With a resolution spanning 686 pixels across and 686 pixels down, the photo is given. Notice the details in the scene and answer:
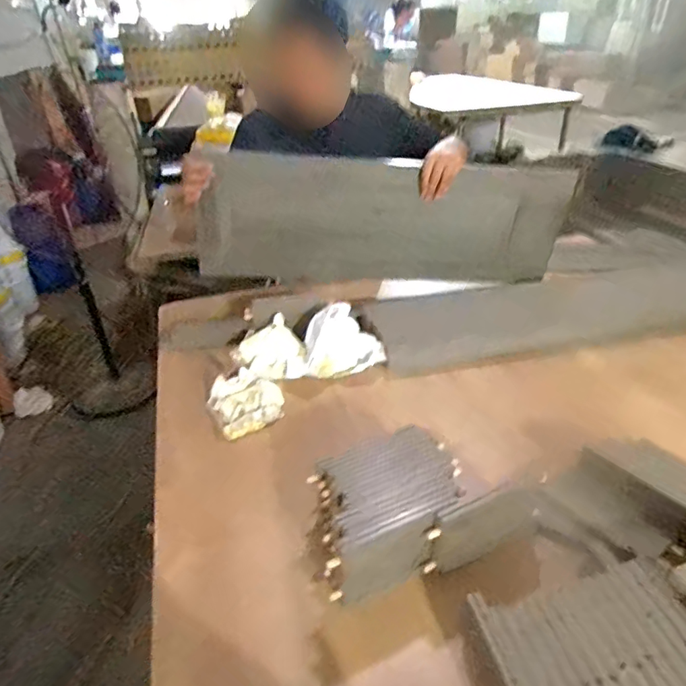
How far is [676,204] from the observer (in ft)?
7.023

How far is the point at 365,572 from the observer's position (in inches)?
22.97

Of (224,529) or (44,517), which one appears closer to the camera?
(224,529)

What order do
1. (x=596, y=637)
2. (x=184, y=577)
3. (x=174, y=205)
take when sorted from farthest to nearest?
(x=174, y=205)
(x=184, y=577)
(x=596, y=637)

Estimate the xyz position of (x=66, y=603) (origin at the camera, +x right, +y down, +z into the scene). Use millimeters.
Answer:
(-860, 810, 1570)

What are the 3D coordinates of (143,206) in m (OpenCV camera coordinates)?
(-0.991, -0.677, 2.505)

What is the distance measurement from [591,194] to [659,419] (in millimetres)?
1940

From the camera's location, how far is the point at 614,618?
527mm

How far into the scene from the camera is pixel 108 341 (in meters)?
2.443

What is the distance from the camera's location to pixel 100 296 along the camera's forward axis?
8.198ft

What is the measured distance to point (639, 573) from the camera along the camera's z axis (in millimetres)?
563

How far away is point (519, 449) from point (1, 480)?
5.830 ft

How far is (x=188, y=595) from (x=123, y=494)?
134.4 centimetres

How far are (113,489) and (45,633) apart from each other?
1.628 feet

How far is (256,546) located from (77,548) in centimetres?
127.4

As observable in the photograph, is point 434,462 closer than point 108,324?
Yes

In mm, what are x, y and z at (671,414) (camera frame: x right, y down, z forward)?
(577, 126, 888)

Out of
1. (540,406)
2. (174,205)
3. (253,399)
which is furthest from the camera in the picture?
(174,205)

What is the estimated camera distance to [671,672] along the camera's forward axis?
19.21 inches

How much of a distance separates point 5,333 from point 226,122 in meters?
1.422

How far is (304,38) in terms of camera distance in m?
1.143

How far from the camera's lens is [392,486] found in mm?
615

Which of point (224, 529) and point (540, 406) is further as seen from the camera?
point (540, 406)
